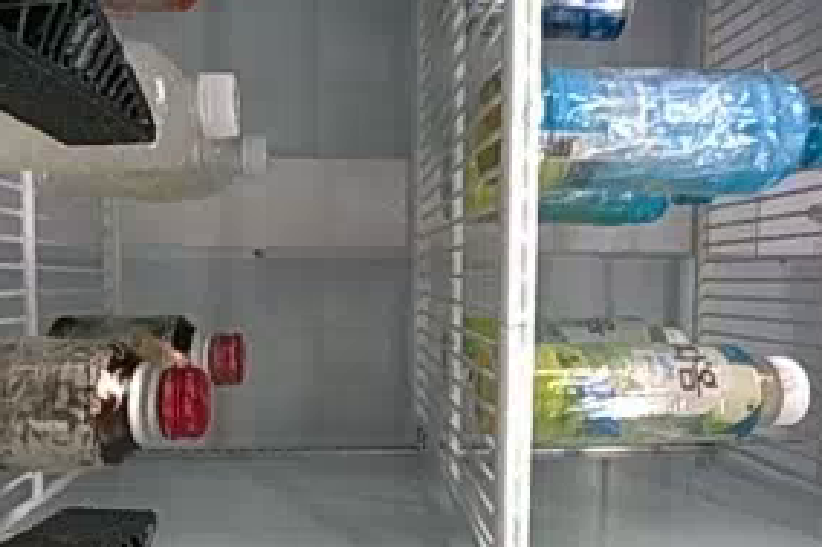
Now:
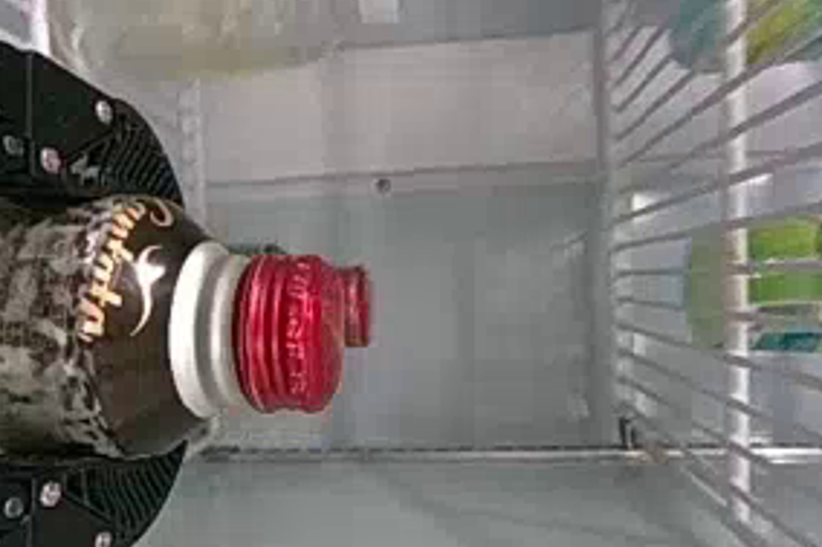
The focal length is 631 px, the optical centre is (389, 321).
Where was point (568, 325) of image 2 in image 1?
[386, 361]
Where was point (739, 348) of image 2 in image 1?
[451, 393]
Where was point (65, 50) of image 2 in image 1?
[40, 182]
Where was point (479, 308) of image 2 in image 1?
[324, 346]
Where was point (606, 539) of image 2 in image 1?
[380, 502]
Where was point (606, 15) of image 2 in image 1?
[417, 153]
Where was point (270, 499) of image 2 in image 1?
[168, 481]
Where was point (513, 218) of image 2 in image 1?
[351, 284]
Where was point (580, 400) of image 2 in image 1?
[396, 411]
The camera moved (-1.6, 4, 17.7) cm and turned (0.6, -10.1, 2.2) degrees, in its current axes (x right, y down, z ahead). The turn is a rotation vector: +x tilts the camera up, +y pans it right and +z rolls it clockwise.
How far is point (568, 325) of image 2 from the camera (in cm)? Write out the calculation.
Same point in image 1: (386, 361)
Lens distortion: small
Corrected for the turn = (386, 361) rotated by (-0.6, 10.1, -2.2) degrees = (500, 366)
Shift in x = 500 - 568 = -68 px
Pixels from centre = 500 - 389 = 111 px
Depth = (focal length × move right - pixels from centre × move ahead) / shift = (631 × (-1.6) - 111 × 17.7) / (-68) = (-1009.6 - 1964.7) / (-68) = -2974.3 / (-68) = 43.7 cm
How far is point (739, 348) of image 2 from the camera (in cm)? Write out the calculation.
Same point in image 1: (451, 393)
Lens distortion: small
Corrected for the turn = (451, 393) rotated by (-0.6, 10.1, -2.2) degrees = (570, 398)
Shift in x = 570 - 739 = -169 px
Pixels from centre = 570 - 389 = 181 px
Depth = (focal length × move right - pixels from centre × move ahead) / shift = (631 × (-1.6) - 181 × 17.7) / (-169) = (-1009.6 - 3203.7) / (-169) = -4213.3 / (-169) = 24.9 cm
